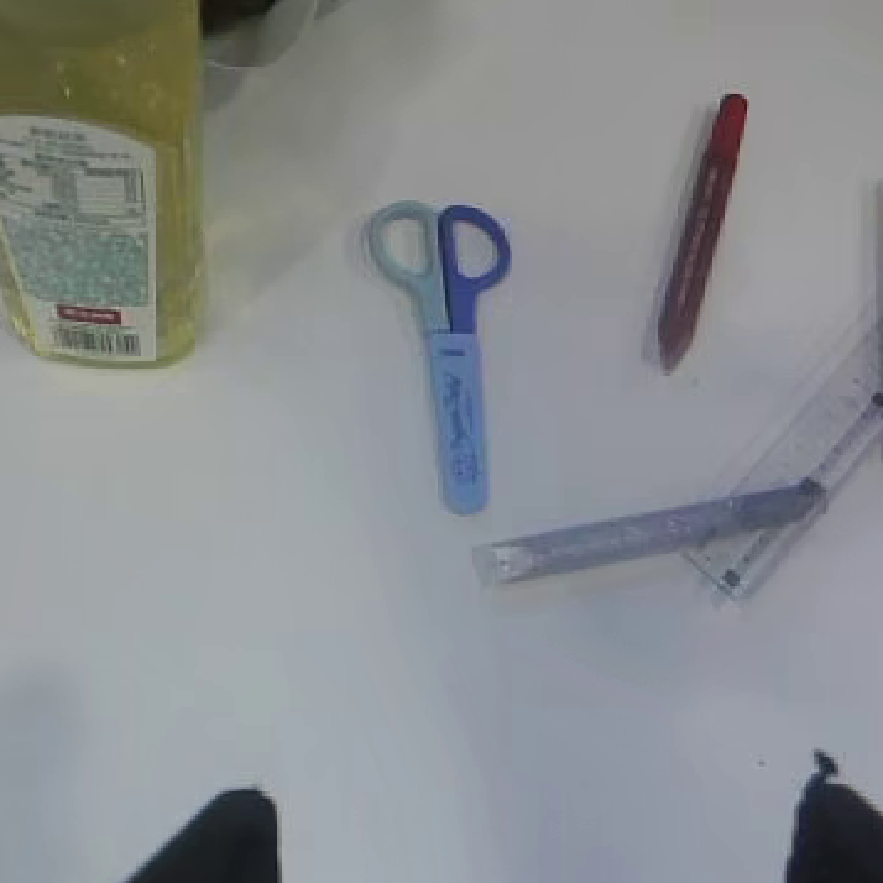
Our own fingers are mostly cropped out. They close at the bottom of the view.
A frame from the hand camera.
The move that takes the tool tip to the scissors at (443, 295), in its own frame, is 30 mm to the left, 1 mm up and 347 mm forward.
In the pointing direction, the distance still to close between the jaws and the bottle at (70, 92) is 208 mm.
The end effector points straight at the bottle at (70, 92) after shifting 108 mm to the left and 70 mm up.
